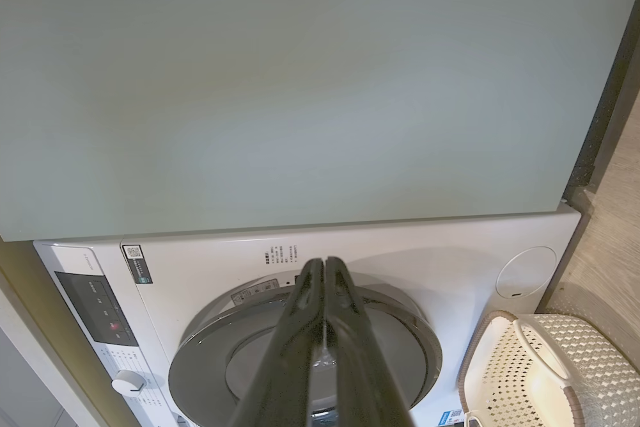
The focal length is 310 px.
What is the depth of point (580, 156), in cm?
45.9
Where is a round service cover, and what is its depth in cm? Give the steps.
Location: (525, 272)
Endpoints: (496, 290), (556, 255)
Apparent span = sqrt((556 - 496)**2 + (290 - 255)**2) = 69 px
Actual span ~ 11.1 cm
Distance from the camera = focal length * actual span / apparent span = 310 * 11.1 / 69 = 49.9 cm
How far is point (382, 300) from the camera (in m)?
0.44
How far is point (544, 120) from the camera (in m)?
0.39
